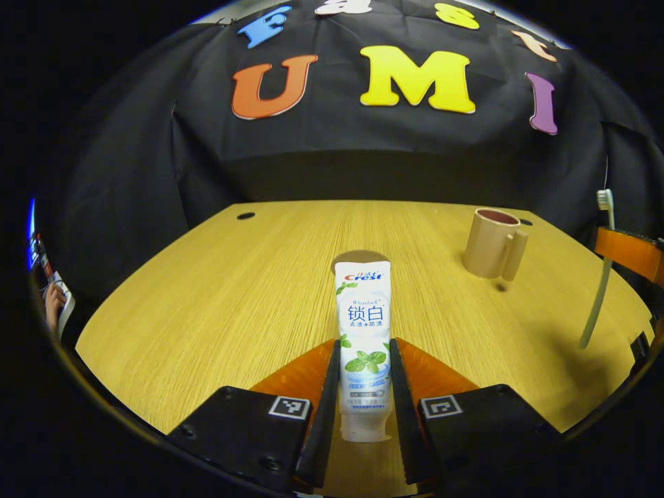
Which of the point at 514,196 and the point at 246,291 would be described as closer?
the point at 246,291

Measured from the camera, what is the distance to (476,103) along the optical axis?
1.380 ft

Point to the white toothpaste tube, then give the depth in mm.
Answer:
(363, 315), 124 mm

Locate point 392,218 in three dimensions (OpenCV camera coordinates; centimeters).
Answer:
(14.6, -8.6, 51.9)

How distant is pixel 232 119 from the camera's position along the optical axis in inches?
21.01

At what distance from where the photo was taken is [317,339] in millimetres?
219

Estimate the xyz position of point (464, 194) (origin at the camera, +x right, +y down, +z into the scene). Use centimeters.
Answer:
(41.1, -20.3, 58.8)

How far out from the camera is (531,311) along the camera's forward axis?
7.94 inches

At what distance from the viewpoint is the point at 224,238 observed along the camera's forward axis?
1.545 ft

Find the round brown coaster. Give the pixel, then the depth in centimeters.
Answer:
(357, 256), 36.5 centimeters

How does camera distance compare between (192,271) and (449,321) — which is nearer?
(449,321)

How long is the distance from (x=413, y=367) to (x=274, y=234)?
1.387ft

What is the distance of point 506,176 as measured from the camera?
0.517 meters

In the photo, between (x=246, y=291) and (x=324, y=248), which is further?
(x=324, y=248)

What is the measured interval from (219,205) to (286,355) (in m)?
0.688

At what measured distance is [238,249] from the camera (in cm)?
41.9

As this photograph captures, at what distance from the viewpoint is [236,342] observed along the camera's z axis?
0.214 meters

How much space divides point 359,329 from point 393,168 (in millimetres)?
581

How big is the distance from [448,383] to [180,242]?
61.1 centimetres

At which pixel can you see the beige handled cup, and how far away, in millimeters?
[494,243], 252 millimeters

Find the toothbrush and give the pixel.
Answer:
(600,296)

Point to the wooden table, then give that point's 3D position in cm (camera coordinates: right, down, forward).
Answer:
(231,297), at (-14.6, 7.7, 28.8)
